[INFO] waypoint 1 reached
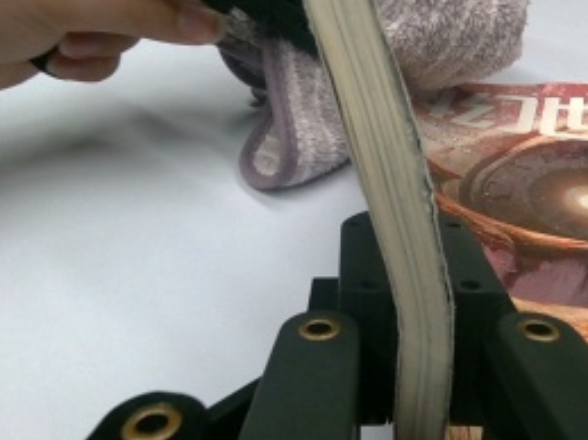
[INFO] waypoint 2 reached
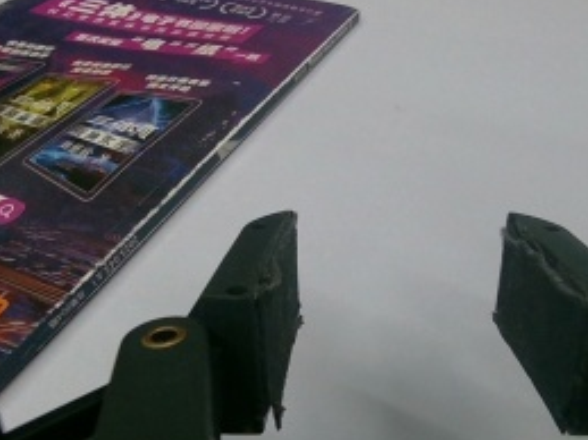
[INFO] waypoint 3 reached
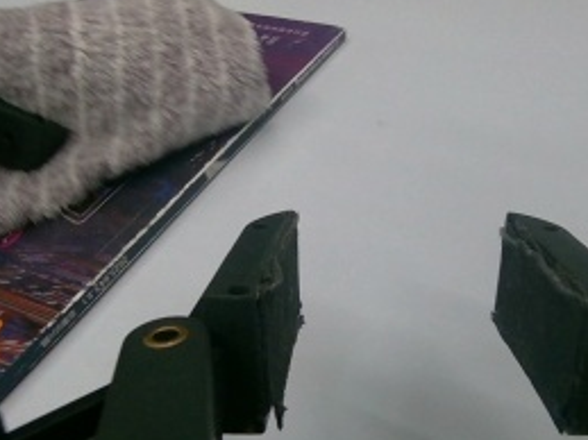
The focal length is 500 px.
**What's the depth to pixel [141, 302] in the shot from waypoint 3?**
Approximately 172 mm.

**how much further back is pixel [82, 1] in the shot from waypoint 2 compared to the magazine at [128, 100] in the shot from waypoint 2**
Approximately 80 mm.

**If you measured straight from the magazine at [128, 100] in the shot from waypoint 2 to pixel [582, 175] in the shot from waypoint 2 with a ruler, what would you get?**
Approximately 197 mm.

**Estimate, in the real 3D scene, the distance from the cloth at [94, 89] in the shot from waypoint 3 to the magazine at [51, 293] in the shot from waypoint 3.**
Approximately 76 mm.

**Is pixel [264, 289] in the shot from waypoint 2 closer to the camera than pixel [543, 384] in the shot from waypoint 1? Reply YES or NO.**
NO.

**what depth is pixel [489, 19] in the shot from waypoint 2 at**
Approximately 282 mm.

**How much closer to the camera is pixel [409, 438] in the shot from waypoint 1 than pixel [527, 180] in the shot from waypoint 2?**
112 mm.

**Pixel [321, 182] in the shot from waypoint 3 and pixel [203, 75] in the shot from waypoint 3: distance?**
Approximately 65 mm.

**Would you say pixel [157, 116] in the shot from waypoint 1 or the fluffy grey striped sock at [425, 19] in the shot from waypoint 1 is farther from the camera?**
Pixel [157, 116] in the shot from waypoint 1.

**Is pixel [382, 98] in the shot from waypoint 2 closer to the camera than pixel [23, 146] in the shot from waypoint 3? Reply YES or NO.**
NO.

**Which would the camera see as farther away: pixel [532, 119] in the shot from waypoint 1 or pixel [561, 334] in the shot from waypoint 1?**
Pixel [532, 119] in the shot from waypoint 1.

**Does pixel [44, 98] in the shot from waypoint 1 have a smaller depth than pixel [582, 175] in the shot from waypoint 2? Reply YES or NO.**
NO.

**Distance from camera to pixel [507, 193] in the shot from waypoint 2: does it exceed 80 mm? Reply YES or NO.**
YES.

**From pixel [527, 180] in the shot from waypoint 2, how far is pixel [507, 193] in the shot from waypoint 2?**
Approximately 12 mm.

